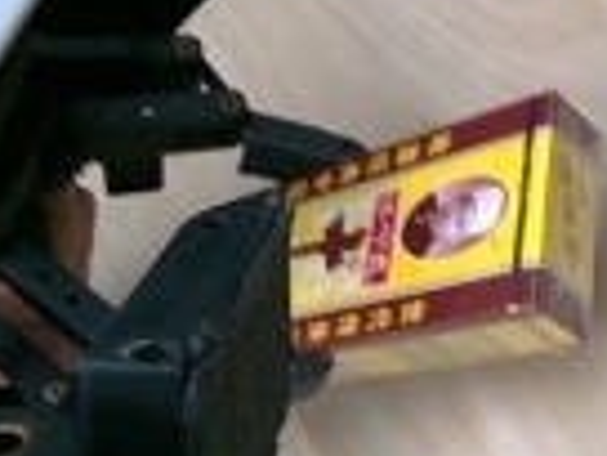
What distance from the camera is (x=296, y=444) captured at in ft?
1.018

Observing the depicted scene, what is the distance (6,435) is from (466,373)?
0.218 meters

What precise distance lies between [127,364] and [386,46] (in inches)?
12.42

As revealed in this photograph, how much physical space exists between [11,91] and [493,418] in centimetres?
15.8

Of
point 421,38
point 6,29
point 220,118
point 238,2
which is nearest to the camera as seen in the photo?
point 6,29

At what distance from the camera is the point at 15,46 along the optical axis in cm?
27.9

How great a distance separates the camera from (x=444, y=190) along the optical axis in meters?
0.241

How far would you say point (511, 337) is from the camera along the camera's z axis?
0.219 metres

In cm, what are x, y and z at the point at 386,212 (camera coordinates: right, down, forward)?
(2.2, -0.4, 25.3)

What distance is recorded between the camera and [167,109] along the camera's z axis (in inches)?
11.13

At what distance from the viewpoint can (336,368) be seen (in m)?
0.256

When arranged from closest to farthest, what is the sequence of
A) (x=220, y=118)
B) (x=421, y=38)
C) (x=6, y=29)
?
1. (x=6, y=29)
2. (x=220, y=118)
3. (x=421, y=38)

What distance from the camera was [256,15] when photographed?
44.6cm

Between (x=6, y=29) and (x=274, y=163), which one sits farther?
(x=274, y=163)

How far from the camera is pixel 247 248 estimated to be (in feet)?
0.292

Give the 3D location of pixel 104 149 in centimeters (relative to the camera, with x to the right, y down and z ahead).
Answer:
(-5.4, -2.2, 28.1)

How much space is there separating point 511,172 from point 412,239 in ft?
0.101

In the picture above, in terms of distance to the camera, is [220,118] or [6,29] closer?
[6,29]

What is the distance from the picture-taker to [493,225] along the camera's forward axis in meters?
0.224

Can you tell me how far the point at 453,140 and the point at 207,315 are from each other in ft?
0.581

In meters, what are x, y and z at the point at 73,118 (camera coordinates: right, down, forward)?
(-0.062, -0.030, 0.278)

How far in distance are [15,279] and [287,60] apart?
18.8 cm
